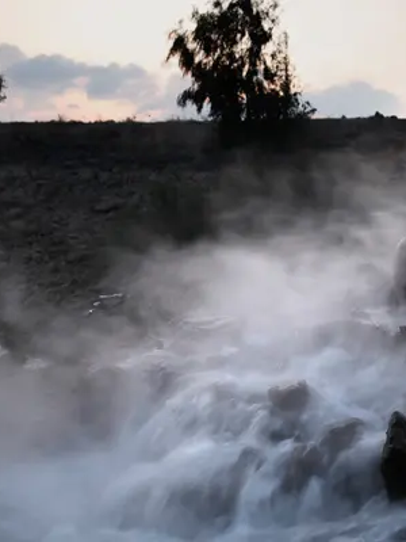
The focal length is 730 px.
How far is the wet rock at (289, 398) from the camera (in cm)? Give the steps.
Endpoints: (268, 395), (310, 395)
True size ≈ 30.5 cm
Apparent size = 310 − 268 = 42 px
Depth = focal length × true size ÷ apparent size = 730 × 30.5 ÷ 42 = 530.1 cm
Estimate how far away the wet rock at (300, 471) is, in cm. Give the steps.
Endpoints: (279, 489), (324, 454)
True size ≈ 36.2 cm
Apparent size = √((324 − 279)² + (489 − 454)²) = 57 px
Depth = focal length × true size ÷ apparent size = 730 × 36.2 ÷ 57 = 463.6 cm
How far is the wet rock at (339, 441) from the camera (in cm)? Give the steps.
Endpoints: (323, 452), (361, 419)
True size ≈ 32.1 cm
Apparent size = √((361 − 323)² + (452 − 419)²) = 50 px
Depth = focal length × true size ÷ apparent size = 730 × 32.1 ÷ 50 = 468.7 cm
